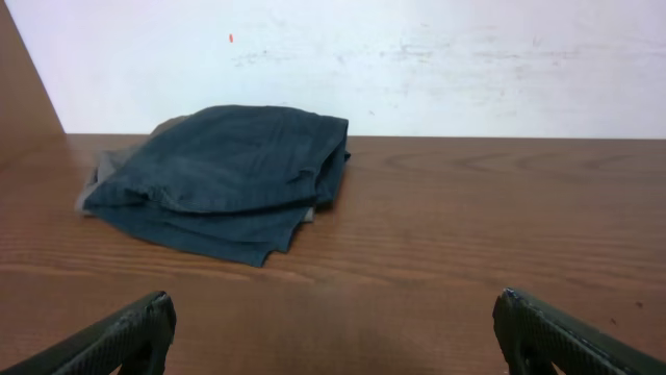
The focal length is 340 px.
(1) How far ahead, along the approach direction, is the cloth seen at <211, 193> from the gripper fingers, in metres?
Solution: 0.249m
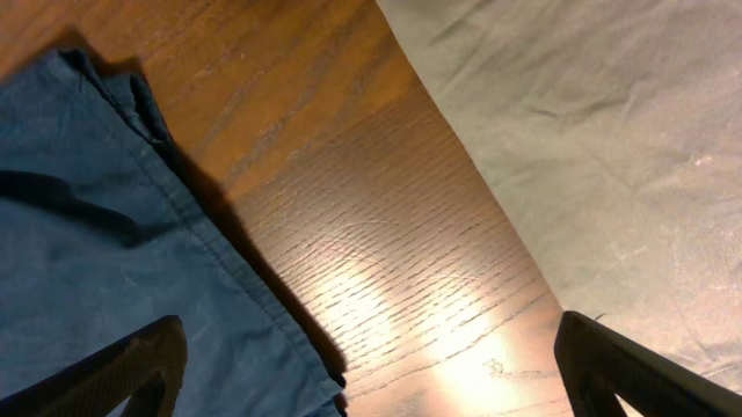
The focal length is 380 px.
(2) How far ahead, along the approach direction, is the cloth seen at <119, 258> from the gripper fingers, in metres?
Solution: 0.125m
